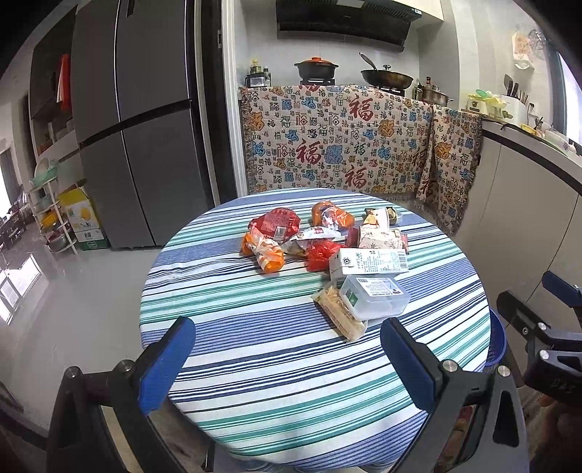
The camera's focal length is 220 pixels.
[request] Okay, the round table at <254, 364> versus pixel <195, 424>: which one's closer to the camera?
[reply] pixel <195, 424>
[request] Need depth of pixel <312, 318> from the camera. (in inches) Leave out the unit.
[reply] 11.4
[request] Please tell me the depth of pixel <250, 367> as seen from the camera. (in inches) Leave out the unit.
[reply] 9.2
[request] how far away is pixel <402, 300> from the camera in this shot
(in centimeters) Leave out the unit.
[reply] 26.6
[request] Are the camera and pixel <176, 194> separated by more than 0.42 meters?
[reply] yes
